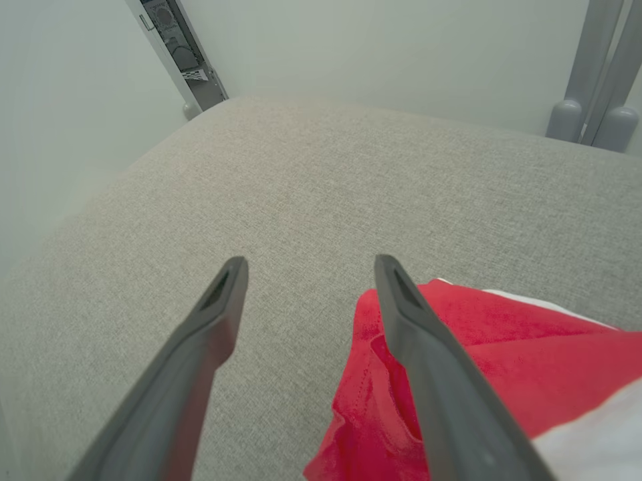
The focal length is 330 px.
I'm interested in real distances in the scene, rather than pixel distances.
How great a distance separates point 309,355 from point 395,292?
0.135m

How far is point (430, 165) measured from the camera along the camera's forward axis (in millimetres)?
299

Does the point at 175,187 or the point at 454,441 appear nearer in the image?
the point at 454,441

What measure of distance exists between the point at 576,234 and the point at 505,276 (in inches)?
2.30

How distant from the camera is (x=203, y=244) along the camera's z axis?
1.000ft

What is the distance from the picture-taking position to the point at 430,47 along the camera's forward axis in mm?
586

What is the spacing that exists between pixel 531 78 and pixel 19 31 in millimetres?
932

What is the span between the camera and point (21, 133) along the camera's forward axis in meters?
0.645

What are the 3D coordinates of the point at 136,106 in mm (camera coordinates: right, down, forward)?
(-467, -341, 803)

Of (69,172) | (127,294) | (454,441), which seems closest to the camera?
(454,441)

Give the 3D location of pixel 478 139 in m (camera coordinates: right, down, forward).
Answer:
(0.146, -0.094, 0.315)

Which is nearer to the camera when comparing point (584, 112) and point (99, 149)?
point (584, 112)

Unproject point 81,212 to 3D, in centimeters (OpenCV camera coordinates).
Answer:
(-33.1, -3.9, 43.2)

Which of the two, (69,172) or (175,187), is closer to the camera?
(175,187)

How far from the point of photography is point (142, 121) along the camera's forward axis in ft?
2.712

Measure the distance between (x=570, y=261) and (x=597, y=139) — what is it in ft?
1.483

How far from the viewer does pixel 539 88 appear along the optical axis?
0.526 m

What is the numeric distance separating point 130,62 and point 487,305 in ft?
3.032

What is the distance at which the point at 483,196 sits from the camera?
261 millimetres

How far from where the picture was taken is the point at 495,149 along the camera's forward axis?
30.1 cm

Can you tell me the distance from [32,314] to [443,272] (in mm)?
413

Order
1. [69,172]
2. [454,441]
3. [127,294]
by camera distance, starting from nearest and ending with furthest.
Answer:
[454,441] → [127,294] → [69,172]

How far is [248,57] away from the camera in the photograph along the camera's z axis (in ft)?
2.989
